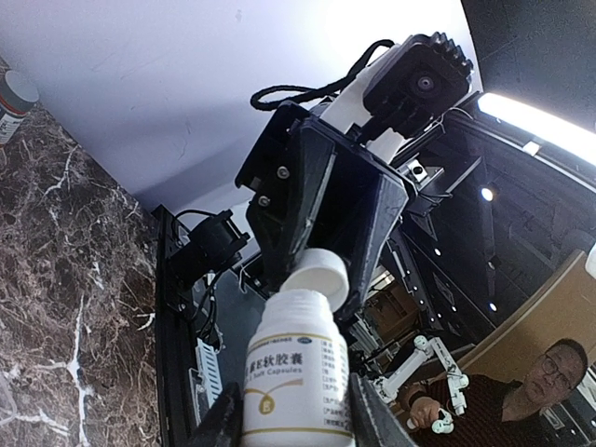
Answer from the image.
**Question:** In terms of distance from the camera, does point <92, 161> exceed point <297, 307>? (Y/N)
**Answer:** Y

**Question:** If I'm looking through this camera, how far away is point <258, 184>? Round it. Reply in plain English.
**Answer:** The camera is 20 cm from point <258, 184>.

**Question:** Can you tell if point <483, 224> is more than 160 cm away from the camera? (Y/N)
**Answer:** Y

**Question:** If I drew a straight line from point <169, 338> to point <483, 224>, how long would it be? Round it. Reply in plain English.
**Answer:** That's roughly 431 cm.

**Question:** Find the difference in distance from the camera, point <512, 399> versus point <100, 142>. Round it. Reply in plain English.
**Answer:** 17 cm farther.

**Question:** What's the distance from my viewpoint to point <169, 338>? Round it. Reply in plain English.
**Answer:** Somewhere near 42 cm.

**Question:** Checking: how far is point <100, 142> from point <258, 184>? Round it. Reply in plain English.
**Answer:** roughly 55 cm

